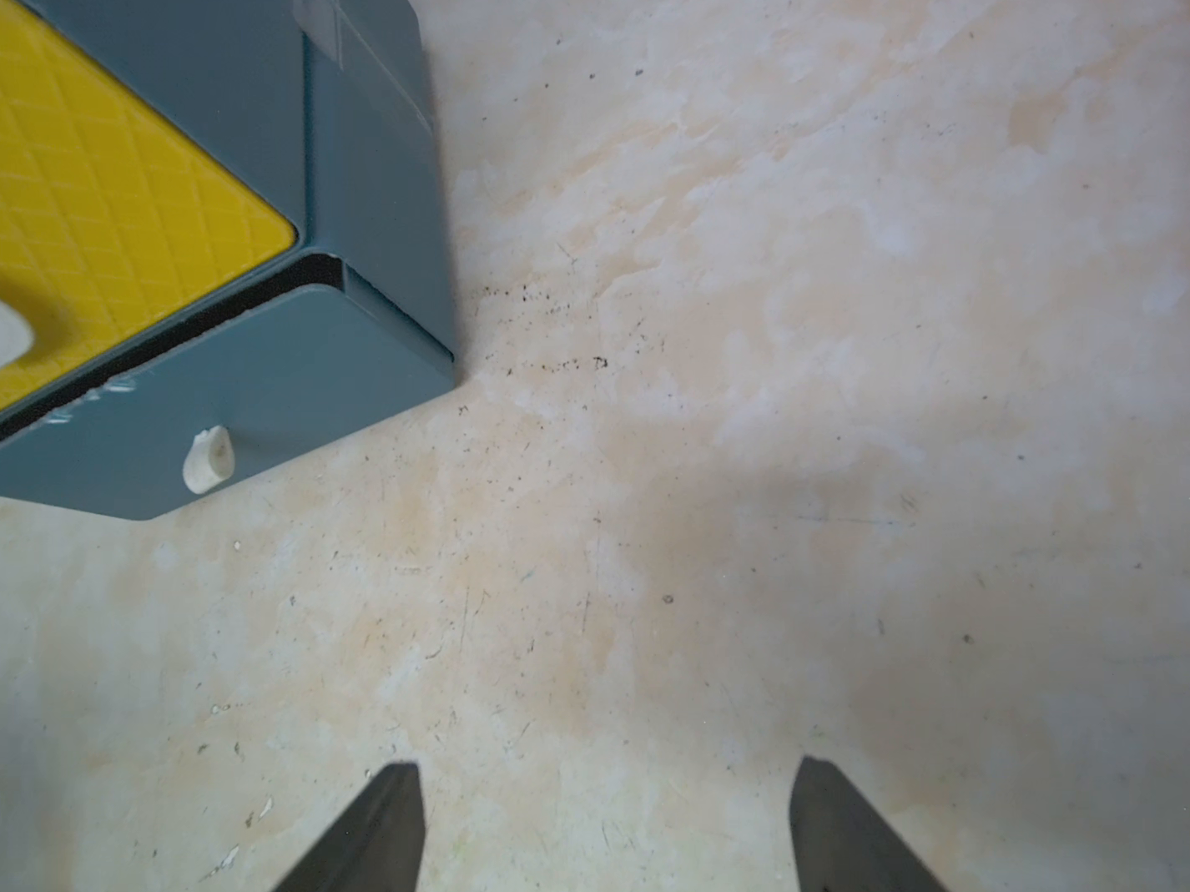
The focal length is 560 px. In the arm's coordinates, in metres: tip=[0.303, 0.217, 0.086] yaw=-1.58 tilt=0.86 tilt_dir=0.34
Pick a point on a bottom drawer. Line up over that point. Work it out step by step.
Bottom drawer: pixel (209, 391)
Spot straight below the gripper: (708, 723)
Error right in the image ≈ -0.158 m
Error up in the image ≈ 0.096 m
Image right, in the arm's axes = (cos(yaw), sin(yaw)) = (cos(-1.58), sin(-1.58)) = (-0.009, -1.000)
Image up, in the arm's axes = (-sin(yaw), cos(yaw)) = (1.000, -0.009)
Move = error right × image right + error up × image up = -0.158 × (-0.009, -1.000) + 0.096 × (1.000, -0.009) = (0.097, 0.157) m
Target = tip + move = (0.303, 0.217) + (0.097, 0.157) = (0.400, 0.374) m
Length of the move = √(0.097² + 0.157²) = 0.185 m
Already lined up (within 0.02 m)? 0.185 ≥ 0.02, so no
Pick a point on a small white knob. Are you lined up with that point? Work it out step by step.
Small white knob: pixel (207, 461)
Spot straight below the gripper: (708, 723)
Error right in the image ≈ -0.171 m
Error up in the image ≈ 0.076 m
Image right, in the arm's axes = (cos(yaw), sin(yaw)) = (cos(-1.58), sin(-1.58)) = (-0.009, -1.000)
Image up, in the arm's axes = (-sin(yaw), cos(yaw)) = (1.000, -0.009)
Move = error right × image right + error up × image up = -0.171 × (-0.009, -1.000) + 0.076 × (1.000, -0.009) = (0.078, 0.170) m
Target = tip + move = (0.303, 0.217) + (0.078, 0.170) = (0.381, 0.387) m
Length of the move = √(0.078² + 0.170²) = 0.187 m
Lined up (within 0.02 m)? 0.187 ≥ 0.02, so no
